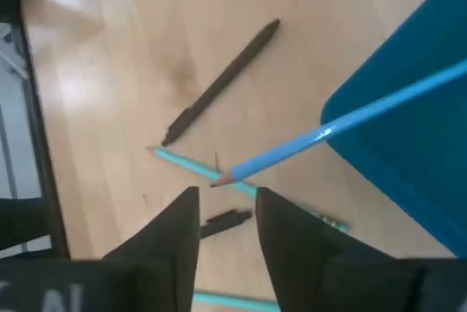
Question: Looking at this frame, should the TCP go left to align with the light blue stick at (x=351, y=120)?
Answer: No.

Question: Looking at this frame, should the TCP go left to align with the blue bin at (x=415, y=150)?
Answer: No.

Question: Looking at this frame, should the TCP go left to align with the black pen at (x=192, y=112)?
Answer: Yes.

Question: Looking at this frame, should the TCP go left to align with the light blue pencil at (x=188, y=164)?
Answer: Yes.

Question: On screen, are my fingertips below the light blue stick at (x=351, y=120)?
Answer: Yes.

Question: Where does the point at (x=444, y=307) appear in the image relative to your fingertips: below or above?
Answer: Below.

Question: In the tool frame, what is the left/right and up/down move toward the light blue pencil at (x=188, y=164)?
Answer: Left by 2.8 cm; down by 4.6 cm.

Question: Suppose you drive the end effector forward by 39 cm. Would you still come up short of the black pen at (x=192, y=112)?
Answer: No.

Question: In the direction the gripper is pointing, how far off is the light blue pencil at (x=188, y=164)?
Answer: Roughly 15.0 cm.

